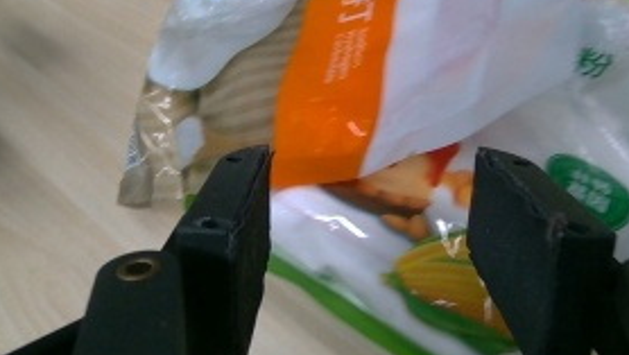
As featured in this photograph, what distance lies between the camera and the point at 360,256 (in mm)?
138

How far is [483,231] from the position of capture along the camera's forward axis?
0.307ft

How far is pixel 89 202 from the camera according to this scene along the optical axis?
0.790ft

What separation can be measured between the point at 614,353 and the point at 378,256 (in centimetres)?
7.3

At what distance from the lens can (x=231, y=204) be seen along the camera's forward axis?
7.9 centimetres

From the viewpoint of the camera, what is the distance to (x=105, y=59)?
272 millimetres

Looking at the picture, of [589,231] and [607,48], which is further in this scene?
[607,48]

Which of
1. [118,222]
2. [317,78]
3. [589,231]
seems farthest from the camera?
[118,222]

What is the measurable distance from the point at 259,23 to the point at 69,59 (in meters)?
0.16

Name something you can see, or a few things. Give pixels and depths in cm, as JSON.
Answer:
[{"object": "orange-and-white bag", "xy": [410, 21], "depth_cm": 15.1}]

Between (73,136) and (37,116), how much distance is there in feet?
0.11

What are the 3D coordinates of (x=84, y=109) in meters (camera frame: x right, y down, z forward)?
(-0.123, -0.037, 0.264)

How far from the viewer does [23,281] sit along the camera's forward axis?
0.781 feet

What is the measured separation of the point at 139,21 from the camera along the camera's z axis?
0.895 ft

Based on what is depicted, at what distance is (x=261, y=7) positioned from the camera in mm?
185

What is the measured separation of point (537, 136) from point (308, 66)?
0.248 ft

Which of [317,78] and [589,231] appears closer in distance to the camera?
[589,231]

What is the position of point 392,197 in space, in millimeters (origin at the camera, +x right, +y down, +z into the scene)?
(21, 5, 135)
